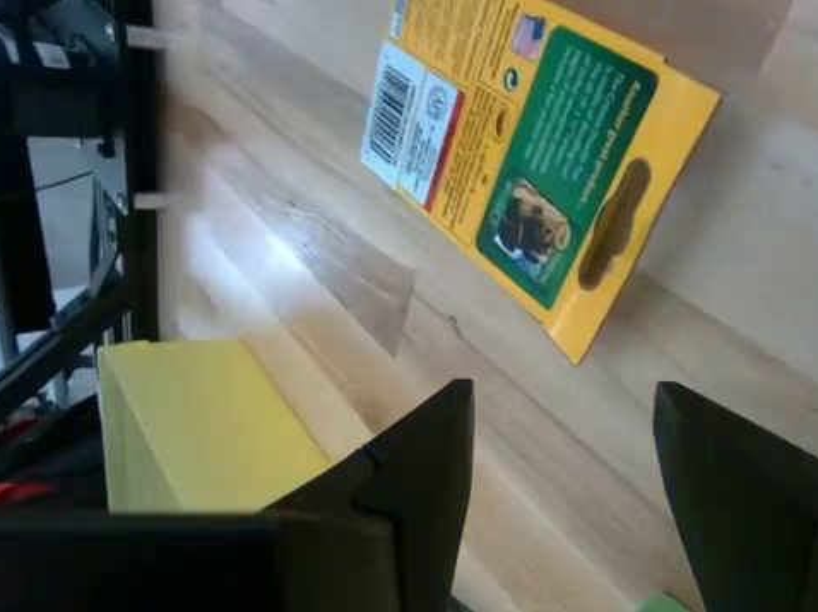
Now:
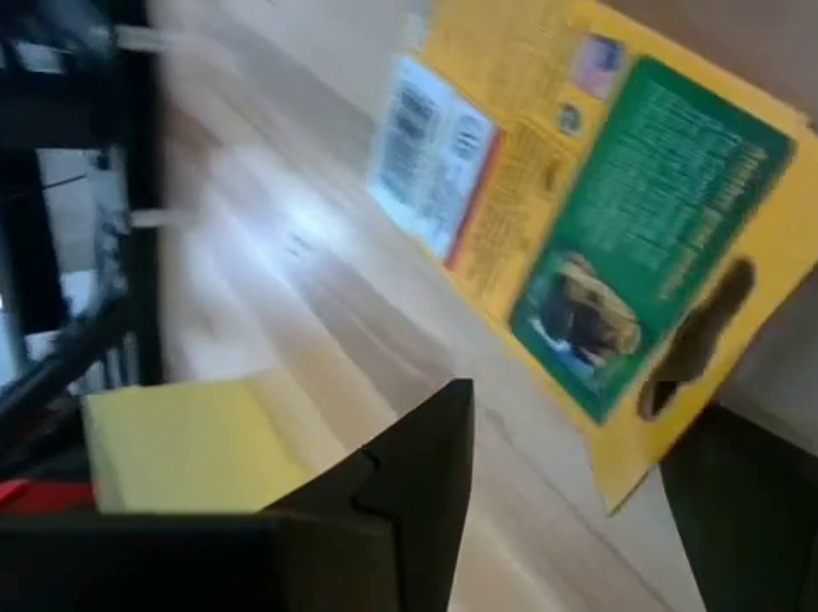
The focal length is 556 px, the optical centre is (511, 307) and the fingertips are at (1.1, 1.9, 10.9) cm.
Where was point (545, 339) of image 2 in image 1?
[504, 250]
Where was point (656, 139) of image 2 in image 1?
[570, 85]
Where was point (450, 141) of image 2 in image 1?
[425, 107]
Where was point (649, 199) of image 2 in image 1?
[568, 129]
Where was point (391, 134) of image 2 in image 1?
[377, 108]
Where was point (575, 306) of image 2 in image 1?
[525, 220]
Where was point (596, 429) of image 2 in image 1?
[547, 312]
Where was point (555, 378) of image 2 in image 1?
[512, 280]
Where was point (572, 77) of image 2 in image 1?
[511, 48]
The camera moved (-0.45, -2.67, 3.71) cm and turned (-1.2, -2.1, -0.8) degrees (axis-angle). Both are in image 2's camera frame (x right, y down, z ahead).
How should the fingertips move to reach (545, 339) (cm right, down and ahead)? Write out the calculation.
Same point in image 1: (504, 250)
Lens distortion: small
Without the rotation = (504, 250) rotated by (1.2, 2.1, 0.8) degrees = (525, 238)
Shift in y = 238 − 339 = -101 px
Pixels from centre = 238 − 307 = -69 px
Depth = (focal length × move down − pixels from centre × move ahead) ÷ shift = (556 × (-2.67) − (-69) × 3.71) ÷ (-101) = (-1484.52 − (-255.99)) ÷ (-101) = -1228.53 ÷ (-101) = 12.2 cm
Right of the camera = (x − centre x) × depth ÷ focal length = (545 − 511) × 12.2 ÷ 556 = 0.7 cm
Down from the camera = (y − centre y) × depth ÷ focal length = (339 − 307) × 12.2 ÷ 556 = 0.7 cm
From the fingertips = (right, down, depth) − fingertips = (0.7, 0.7, 12.2) − (1.1, 1.9, 10.9) = (-0.4, -1.2, 1.3) cm
Would closing now pinch that exact spot? no
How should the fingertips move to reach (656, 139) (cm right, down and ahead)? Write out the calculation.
Same point in image 1: (570, 85)
Lens distortion: small
Without the rotation = (570, 85) rotated by (1.2, 2.1, 0.8) degrees = (595, 71)
Shift in y = 71 − 139 = -68 px
Pixels from centre = 71 − 307 = -236 px
Depth = (focal length × move down − pixels from centre × move ahead) ÷ shift = (556 × (-2.67) − (-236) × 3.71) ÷ (-68) = (-1484.52 − (-875.56)) ÷ (-68) = -608.96 ÷ (-68) = 9.0 cm
Right of the camera = (x − centre x) × depth ÷ focal length = (656 − 511) × 9.0 ÷ 556 = 2.3 cm
Down from the camera = (y − centre y) × depth ÷ focal length = (139 − 307) × 9.0 ÷ 556 = -2.7 cm
From the fingertips = (right, down, depth) − fingertips = (2.3, -2.7, 9.0) − (1.1, 1.9, 10.9) = (1.2, -4.6, -1.9) cm
Would closing now pinch that exact spot? no
